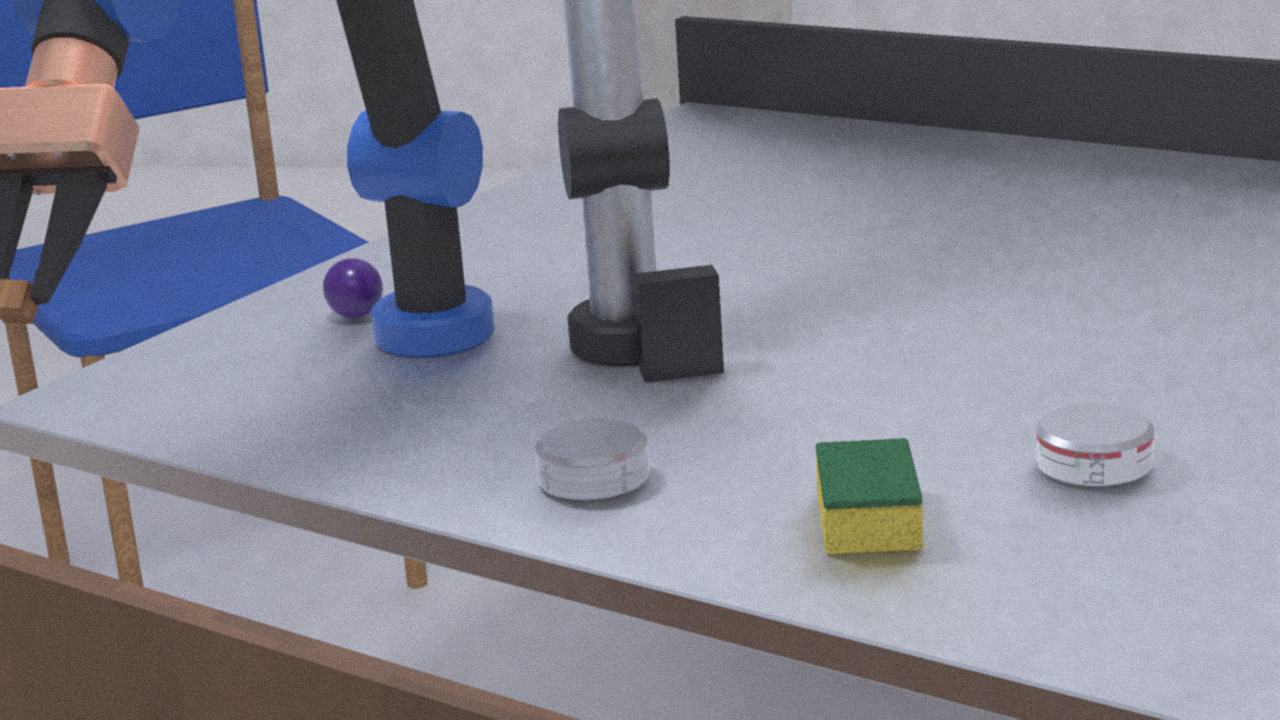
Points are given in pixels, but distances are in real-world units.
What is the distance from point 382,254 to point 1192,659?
1.091 metres

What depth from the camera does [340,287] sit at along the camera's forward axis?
1911 millimetres

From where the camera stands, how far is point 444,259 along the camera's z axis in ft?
5.994

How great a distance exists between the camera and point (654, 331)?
172.9 cm

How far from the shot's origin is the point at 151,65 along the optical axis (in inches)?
109.88

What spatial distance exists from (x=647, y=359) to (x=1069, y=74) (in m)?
0.824

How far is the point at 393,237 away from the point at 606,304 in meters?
0.202

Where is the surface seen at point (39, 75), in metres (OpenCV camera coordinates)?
(-0.413, -0.196, 1.421)

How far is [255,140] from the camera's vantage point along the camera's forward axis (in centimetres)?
289.1

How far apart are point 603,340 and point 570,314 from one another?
0.055 metres

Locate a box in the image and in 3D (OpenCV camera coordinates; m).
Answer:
(678, 323), at (0.032, -0.031, 1.730)

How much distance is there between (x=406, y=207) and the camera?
180.4cm

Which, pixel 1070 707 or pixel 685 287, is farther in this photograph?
pixel 685 287

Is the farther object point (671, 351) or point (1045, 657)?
point (671, 351)

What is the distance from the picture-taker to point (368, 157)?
5.878ft

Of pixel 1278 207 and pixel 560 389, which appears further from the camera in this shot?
pixel 1278 207

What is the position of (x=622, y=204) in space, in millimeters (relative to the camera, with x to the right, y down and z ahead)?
(-15, -132, 1749)

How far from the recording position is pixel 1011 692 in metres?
1.259
